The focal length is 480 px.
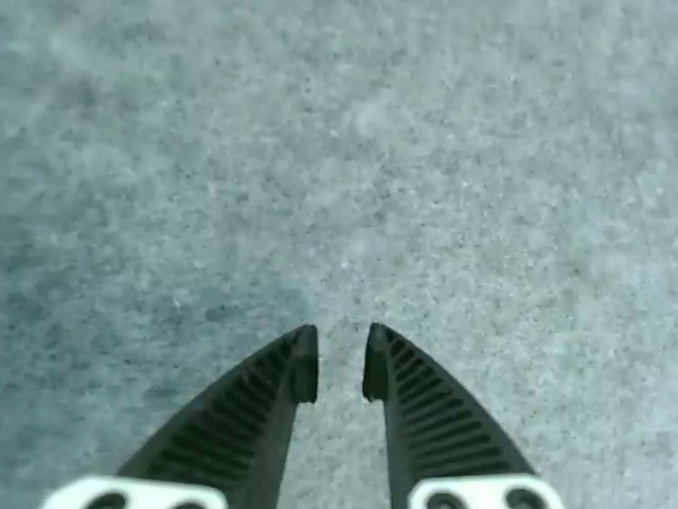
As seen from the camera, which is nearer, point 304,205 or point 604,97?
point 304,205

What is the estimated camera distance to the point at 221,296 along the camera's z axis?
15.0 cm

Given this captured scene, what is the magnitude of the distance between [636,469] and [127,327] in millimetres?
188

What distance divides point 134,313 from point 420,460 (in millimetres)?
97

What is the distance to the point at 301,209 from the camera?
0.160 meters

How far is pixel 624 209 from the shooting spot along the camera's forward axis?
7.80 inches

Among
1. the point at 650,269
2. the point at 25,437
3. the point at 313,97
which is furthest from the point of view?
the point at 650,269

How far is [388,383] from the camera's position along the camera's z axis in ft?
0.340

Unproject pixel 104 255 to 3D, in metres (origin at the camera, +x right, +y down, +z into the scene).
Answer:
(-0.069, 0.003, 0.143)

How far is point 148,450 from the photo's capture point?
0.276ft

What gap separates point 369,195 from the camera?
16.7cm

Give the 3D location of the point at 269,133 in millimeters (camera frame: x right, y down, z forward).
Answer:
(-22, -37, 160)

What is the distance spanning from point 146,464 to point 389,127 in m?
0.131

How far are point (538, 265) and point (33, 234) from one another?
170 mm

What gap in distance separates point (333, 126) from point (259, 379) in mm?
94

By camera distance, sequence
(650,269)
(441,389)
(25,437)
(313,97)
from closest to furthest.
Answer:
(441,389)
(25,437)
(313,97)
(650,269)

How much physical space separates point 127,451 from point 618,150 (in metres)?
0.211

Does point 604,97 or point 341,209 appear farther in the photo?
point 604,97

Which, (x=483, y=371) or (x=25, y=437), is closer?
(x=25, y=437)

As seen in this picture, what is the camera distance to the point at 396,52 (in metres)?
0.177

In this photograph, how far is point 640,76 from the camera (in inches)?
8.20

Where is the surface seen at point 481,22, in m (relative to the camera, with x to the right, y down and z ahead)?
(0.057, -0.087, 0.189)

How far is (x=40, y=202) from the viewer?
0.140 m
